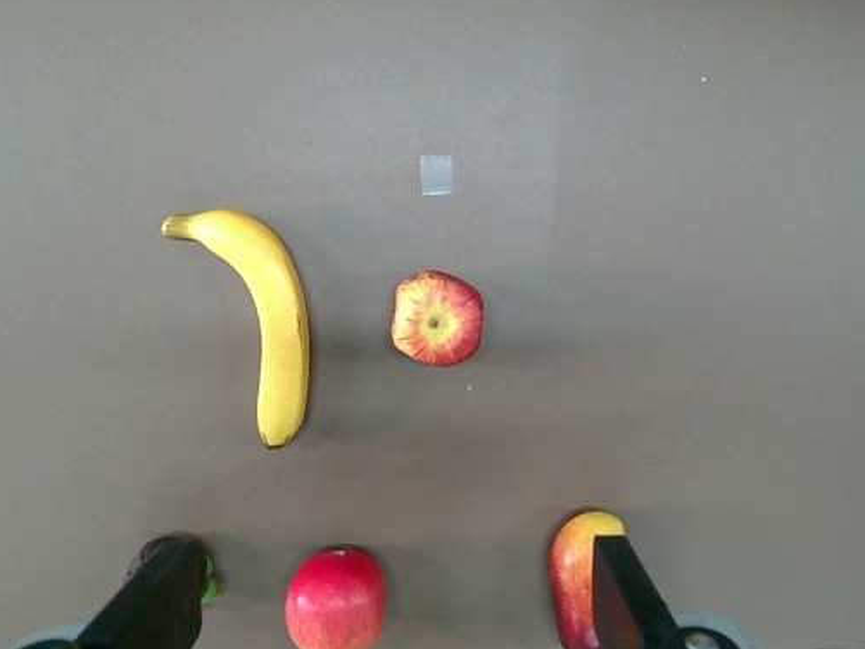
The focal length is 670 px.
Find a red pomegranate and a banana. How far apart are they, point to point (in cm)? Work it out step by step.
Red pomegranate: pixel (335, 606), depth ~ 48.3 cm
Banana: pixel (278, 325), depth ~ 48.4 cm
Offset in the image plane ~ 20.8 cm
Depth offset = 48.4 - 48.3 = 0.1 cm
Distance = sqrt(offset in the image plane**2 + depth offset**2) = sqrt(20.8**2 + 0.1**2) = 20.8 cm
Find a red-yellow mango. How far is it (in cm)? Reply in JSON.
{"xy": [574, 579], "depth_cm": 50.3}
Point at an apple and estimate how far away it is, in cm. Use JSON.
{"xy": [437, 320], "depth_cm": 46.4}
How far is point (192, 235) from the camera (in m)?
0.494
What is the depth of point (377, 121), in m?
0.504
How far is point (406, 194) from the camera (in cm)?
51.1
